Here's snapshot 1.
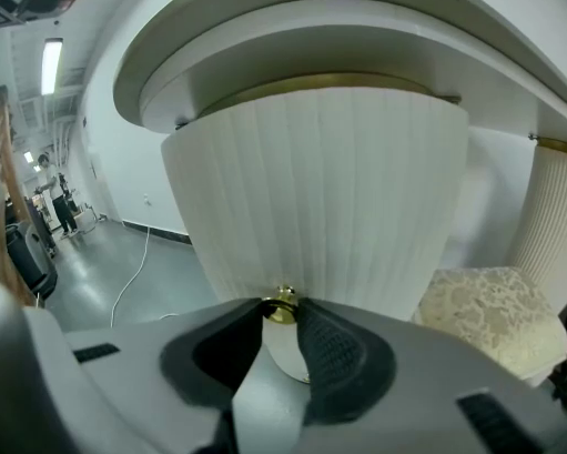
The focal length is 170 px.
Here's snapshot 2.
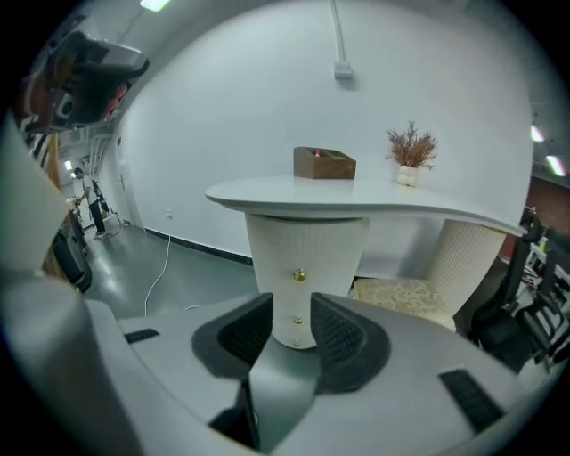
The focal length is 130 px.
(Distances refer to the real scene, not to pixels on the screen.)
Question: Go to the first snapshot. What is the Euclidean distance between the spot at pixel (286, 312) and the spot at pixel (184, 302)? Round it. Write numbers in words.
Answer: Ninety-four centimetres.

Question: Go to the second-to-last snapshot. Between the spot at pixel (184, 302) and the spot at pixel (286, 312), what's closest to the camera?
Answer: The spot at pixel (286, 312).

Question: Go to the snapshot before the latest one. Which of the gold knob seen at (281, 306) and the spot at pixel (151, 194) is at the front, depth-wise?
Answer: The gold knob seen at (281, 306).

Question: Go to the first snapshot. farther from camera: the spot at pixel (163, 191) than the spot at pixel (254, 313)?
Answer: Yes.

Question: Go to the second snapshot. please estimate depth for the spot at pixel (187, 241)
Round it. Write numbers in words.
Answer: One hundred twenty-nine centimetres.

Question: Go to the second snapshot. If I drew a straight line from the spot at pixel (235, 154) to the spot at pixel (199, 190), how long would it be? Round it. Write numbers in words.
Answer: Forty-nine centimetres.

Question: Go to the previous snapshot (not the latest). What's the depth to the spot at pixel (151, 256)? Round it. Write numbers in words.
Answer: One hundred thirteen centimetres.

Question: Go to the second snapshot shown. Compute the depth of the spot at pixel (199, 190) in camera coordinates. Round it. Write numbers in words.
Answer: One hundred centimetres.

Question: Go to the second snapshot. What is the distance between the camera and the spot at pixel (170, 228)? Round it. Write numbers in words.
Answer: One hundred thirty-two centimetres.

